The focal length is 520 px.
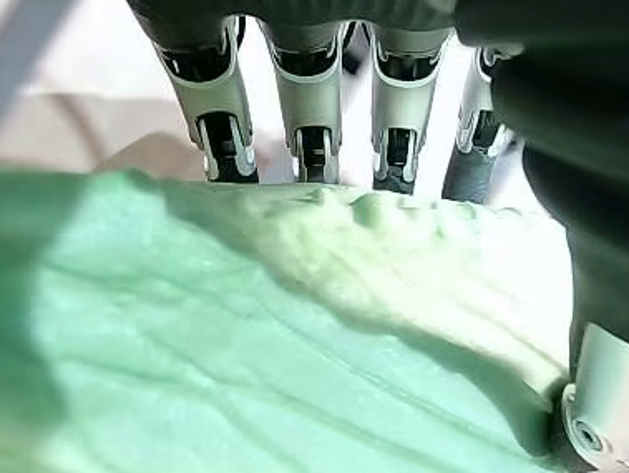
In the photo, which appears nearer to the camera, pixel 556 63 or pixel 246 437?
pixel 556 63

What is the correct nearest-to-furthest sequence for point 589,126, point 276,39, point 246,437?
point 589,126 → point 246,437 → point 276,39

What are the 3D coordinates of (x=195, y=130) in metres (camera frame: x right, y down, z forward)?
(-0.032, -0.028, 0.150)

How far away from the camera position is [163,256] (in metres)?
0.11

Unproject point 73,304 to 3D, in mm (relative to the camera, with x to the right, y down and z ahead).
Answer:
(-45, 13, 101)

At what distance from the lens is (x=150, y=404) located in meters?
0.09

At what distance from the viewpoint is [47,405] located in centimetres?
9.2

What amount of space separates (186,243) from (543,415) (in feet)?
0.26

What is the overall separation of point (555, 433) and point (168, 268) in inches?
3.31

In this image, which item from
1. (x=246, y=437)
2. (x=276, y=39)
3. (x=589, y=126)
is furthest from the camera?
(x=276, y=39)

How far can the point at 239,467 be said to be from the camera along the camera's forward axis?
8.8 centimetres

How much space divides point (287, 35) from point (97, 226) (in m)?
0.06

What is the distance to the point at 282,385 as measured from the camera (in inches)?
3.86

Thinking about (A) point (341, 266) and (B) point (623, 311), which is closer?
(B) point (623, 311)

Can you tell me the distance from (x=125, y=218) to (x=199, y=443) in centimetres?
4.3

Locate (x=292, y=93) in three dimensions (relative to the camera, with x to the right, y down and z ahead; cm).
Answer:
(-0.5, -3.7, 14.3)

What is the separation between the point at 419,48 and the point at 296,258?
0.06m

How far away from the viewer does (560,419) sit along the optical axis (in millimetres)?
97

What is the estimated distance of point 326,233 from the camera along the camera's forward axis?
0.391 ft

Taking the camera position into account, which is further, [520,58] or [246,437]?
[246,437]

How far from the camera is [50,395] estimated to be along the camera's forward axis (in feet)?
0.30

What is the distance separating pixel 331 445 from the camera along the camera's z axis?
0.09m

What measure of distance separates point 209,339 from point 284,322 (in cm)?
1.5
